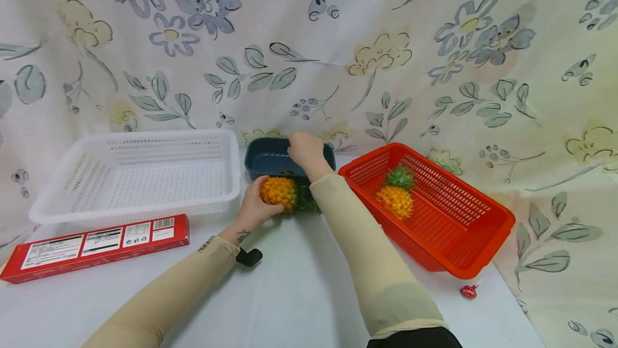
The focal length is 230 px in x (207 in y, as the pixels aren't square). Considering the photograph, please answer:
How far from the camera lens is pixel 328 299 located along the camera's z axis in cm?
43.1

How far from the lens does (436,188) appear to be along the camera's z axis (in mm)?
619

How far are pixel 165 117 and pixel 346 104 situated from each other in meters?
0.497

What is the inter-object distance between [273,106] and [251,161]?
0.657 ft

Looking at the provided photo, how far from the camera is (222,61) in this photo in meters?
0.495

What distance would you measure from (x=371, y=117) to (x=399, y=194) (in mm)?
248

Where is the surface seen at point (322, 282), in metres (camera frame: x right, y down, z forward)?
(0.025, 0.240, 0.450)

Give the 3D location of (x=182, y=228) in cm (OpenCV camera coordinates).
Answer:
(-26.6, 12.6, 47.2)

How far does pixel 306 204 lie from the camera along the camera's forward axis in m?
0.529

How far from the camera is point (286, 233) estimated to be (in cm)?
52.4

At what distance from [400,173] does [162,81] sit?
25.17 inches

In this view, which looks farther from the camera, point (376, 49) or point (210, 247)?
point (376, 49)

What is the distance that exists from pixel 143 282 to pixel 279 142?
488 millimetres

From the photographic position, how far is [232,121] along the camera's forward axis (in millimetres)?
616

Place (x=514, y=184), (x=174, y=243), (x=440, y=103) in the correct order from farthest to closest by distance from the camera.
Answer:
1. (x=440, y=103)
2. (x=514, y=184)
3. (x=174, y=243)

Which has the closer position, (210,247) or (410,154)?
(210,247)

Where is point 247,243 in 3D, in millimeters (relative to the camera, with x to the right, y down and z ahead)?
(-137, 169, 494)

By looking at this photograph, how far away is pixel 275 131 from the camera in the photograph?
66.1cm

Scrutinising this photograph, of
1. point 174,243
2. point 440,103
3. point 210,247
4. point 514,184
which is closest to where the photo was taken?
point 210,247

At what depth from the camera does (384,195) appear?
1.743ft

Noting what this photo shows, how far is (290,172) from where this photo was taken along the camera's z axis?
61.4cm

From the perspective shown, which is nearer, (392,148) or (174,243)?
(174,243)

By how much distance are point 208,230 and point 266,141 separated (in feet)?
1.102
